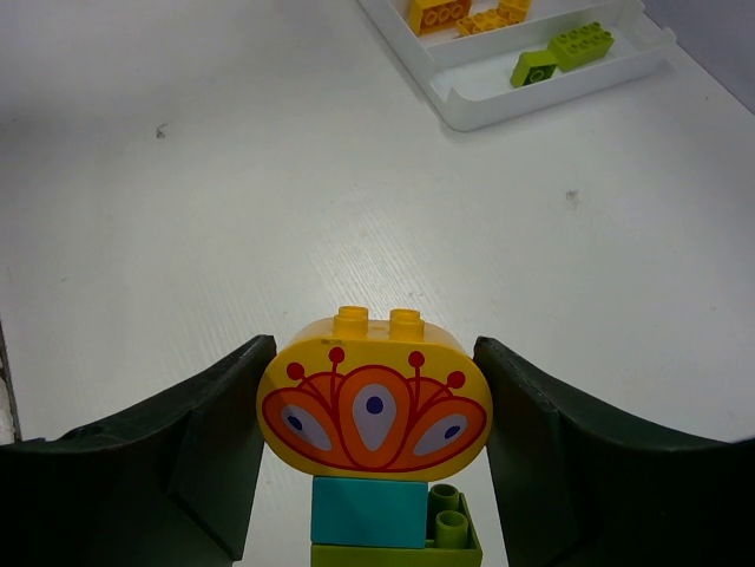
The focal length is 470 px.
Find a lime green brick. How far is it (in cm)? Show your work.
Position in the image: (536, 65)
Edges: (513, 71), (556, 60)
Size in the image = sqrt((556 - 513)^2 + (71 - 60)^2) = 44 px
Physical size: about 3.9 cm
Distance from the camera = focal length * physical size / size in the image = 470 * 3.9 / 44 = 41.7 cm
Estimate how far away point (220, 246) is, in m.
0.34
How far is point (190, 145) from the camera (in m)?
0.39
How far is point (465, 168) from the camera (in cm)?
40.4
